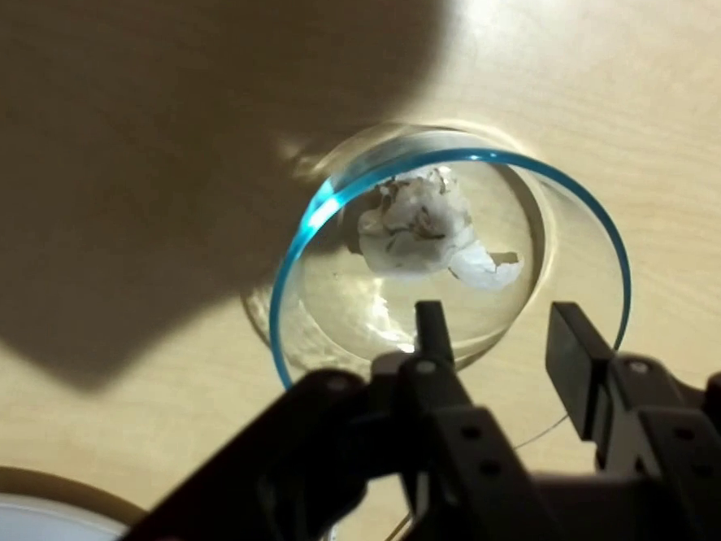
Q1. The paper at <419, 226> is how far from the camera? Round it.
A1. 25 cm.

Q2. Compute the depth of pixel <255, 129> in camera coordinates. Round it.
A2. 28 cm.

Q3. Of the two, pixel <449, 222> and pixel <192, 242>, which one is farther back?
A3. Pixel <192, 242>.

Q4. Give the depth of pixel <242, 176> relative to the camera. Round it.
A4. 29 cm.

